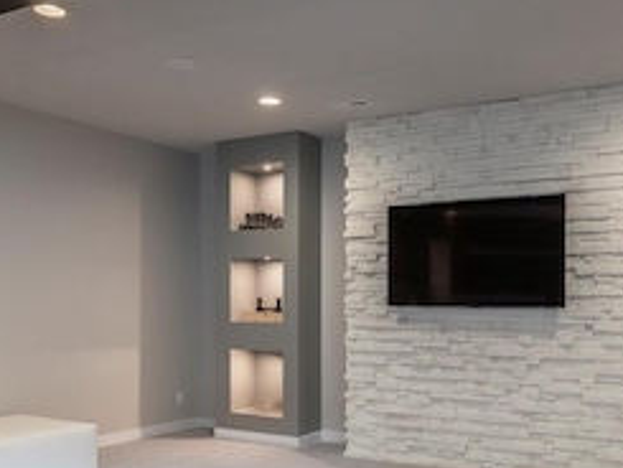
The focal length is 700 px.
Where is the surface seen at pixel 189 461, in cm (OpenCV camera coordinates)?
(-99, 187, 561)

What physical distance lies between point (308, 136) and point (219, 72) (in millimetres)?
1886

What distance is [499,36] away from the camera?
160 inches

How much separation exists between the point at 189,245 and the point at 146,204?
670 mm

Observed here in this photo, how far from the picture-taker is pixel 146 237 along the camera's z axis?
6.85 metres

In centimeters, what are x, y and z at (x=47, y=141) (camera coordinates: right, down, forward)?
(-216, -73, 605)

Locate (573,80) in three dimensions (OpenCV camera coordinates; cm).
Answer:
(181, -104, 483)

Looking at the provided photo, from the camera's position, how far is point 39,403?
5792 millimetres

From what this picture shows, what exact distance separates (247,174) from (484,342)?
299 cm

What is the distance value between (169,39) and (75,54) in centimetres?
70

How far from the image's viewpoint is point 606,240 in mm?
4907

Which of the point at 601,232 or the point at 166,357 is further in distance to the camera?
the point at 166,357

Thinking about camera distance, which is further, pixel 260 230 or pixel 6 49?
pixel 260 230

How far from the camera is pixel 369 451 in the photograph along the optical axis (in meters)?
5.73

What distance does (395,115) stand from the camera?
19.2 feet

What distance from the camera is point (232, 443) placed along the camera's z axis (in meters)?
6.33

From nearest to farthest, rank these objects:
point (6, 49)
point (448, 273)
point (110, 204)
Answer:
point (6, 49) → point (448, 273) → point (110, 204)

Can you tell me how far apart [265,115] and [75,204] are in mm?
1832

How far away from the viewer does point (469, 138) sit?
18.1 ft

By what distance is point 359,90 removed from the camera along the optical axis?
17.0ft

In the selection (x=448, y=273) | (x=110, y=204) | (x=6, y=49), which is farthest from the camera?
(x=110, y=204)

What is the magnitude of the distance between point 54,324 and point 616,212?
455 centimetres

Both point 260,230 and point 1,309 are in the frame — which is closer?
point 1,309
